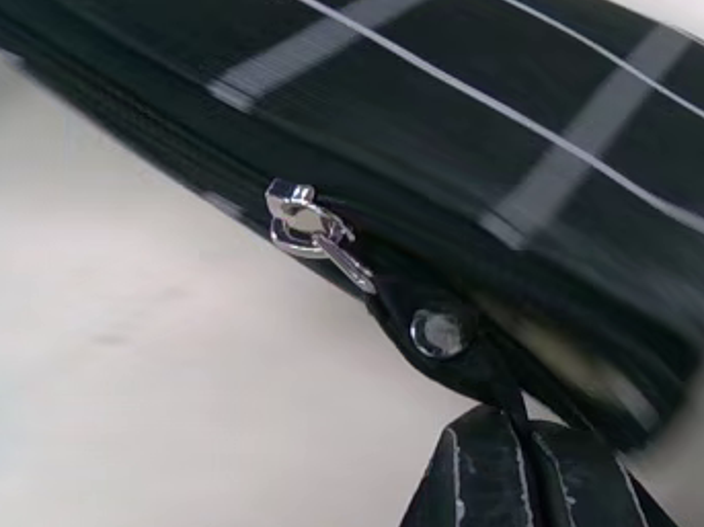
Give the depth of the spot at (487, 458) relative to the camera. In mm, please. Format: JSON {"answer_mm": 77}
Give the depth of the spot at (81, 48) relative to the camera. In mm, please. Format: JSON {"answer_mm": 121}
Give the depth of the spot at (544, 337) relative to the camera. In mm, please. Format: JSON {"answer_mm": 97}
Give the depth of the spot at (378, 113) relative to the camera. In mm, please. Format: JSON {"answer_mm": 113}
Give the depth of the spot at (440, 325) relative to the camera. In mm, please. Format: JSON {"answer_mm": 99}
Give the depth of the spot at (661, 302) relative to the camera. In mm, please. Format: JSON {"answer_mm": 96}
